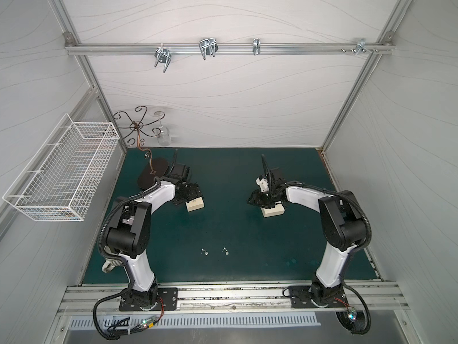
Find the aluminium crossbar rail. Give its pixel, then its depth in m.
(71, 48), 0.783 m
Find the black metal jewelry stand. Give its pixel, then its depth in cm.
(137, 125), 88.4 cm
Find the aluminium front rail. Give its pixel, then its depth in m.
(83, 301), 0.754 m
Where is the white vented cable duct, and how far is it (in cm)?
(311, 318), 72.0 cm
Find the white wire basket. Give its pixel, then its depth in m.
(62, 181), 0.695 m
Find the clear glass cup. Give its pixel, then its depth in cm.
(164, 138), 101.5 cm
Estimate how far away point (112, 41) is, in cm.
82.3
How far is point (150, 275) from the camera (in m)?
0.647
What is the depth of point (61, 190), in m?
0.675
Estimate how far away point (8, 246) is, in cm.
57.7
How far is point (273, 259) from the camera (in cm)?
84.3
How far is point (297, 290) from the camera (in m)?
0.763
